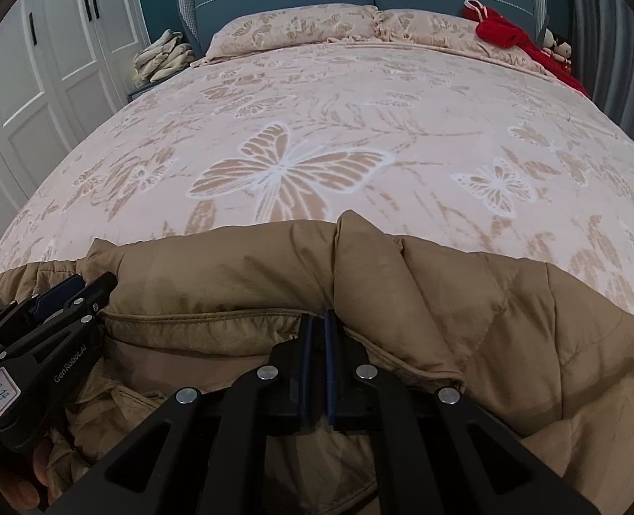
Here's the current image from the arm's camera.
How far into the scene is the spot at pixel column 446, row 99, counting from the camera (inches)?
10.6 inches

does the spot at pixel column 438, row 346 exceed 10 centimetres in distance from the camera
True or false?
false

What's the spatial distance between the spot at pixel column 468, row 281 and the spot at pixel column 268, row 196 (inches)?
5.2 inches

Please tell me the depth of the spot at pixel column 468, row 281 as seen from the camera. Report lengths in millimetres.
89 millimetres

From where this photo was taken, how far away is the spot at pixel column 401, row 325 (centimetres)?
8.3 centimetres

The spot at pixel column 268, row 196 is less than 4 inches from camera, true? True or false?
false

